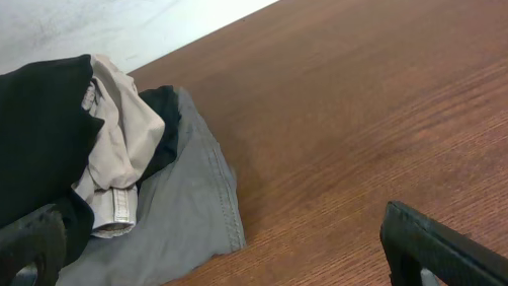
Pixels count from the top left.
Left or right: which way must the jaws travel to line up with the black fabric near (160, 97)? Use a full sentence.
To reach the black fabric near (160, 97), the hand has to go left.
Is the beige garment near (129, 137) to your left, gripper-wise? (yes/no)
Yes
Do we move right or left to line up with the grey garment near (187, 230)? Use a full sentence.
The lateral correction needed for the grey garment near (187, 230) is to the left.
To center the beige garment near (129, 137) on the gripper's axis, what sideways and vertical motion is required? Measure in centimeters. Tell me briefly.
Shift 7.5 centimeters left and 6.4 centimeters down.
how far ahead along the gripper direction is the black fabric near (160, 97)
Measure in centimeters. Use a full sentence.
The remaining forward travel before the fingers are even with the black fabric near (160, 97) is 27.0 centimeters.
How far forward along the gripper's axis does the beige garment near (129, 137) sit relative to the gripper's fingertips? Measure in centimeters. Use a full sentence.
The approach-axis offset between the TCP and the beige garment near (129, 137) is 14.8 centimeters.
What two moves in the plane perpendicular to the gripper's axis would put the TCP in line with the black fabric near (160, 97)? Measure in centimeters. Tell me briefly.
It's 7.5 centimeters left and 8.7 centimeters down.
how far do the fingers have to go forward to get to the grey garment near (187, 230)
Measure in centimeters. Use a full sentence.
The fingertips would draw level with the grey garment near (187, 230) after a forward move of 10.8 centimeters.
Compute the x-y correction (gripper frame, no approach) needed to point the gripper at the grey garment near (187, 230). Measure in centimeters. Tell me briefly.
Move 2.8 centimeters left and 12.1 centimeters down.
